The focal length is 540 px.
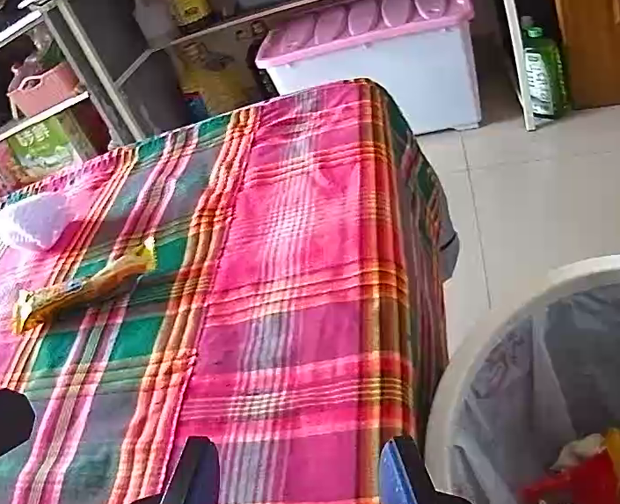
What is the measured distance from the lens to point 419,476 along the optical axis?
0.326 ft

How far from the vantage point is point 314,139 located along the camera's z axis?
44.0 cm

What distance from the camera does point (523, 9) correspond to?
1185 millimetres

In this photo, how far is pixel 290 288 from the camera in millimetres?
313

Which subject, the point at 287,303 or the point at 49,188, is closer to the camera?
the point at 287,303

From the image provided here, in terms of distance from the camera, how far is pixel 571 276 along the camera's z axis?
11.79 inches

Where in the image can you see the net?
[32,222]

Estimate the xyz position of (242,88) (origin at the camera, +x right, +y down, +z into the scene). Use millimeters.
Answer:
(-207, -515, 1636)

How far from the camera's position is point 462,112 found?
1294 millimetres

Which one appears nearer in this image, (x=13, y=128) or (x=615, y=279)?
(x=615, y=279)

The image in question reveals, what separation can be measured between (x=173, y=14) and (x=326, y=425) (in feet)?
4.909

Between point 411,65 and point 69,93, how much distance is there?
877mm

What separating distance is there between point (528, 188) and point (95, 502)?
3.537 feet

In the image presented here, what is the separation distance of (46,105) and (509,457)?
1.440 metres

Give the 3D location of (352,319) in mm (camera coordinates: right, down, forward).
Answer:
(22, 35, 278)

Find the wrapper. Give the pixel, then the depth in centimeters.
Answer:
[83, 292], 36.6 centimeters

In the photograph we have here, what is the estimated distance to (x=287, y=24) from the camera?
4.679 ft

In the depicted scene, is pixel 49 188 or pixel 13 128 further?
pixel 13 128

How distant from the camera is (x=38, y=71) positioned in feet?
4.235
